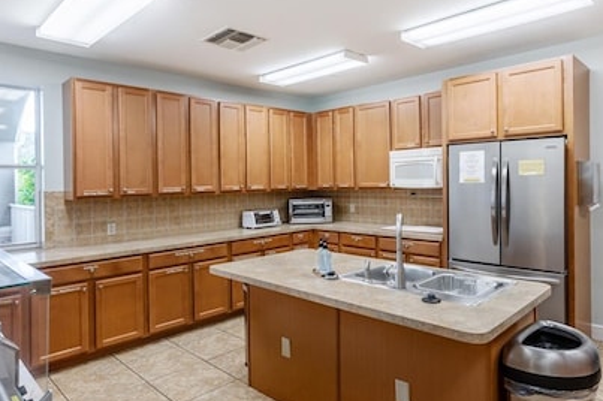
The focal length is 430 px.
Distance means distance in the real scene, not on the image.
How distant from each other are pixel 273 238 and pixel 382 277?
2.50 metres

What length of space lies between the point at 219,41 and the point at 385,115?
2225mm

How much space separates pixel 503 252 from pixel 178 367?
297 cm

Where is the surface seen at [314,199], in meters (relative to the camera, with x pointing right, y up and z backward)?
(0.21, 0.00, -6.16)

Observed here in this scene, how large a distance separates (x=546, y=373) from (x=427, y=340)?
0.52m

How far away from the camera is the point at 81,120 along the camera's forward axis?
4005 mm

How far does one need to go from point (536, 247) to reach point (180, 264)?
10.9ft

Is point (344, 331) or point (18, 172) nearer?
point (344, 331)

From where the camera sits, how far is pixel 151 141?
4474 millimetres

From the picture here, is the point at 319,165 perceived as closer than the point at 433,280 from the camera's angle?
No

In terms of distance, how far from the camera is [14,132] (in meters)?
4.06

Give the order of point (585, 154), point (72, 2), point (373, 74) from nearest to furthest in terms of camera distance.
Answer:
1. point (72, 2)
2. point (585, 154)
3. point (373, 74)

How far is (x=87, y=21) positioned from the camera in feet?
10.3

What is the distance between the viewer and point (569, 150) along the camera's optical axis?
3.39 m

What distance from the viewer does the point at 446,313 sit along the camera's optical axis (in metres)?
1.89

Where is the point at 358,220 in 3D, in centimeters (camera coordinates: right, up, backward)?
(81, -29, -596)

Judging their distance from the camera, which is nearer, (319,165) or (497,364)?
(497,364)

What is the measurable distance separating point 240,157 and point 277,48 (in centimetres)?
156

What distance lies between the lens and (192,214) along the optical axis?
5179 mm

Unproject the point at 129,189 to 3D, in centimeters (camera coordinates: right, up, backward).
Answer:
(-169, 10, -431)

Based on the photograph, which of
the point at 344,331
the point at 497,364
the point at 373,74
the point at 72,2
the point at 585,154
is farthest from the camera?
the point at 373,74

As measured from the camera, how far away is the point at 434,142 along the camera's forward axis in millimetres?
4721

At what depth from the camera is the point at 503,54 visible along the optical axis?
428cm
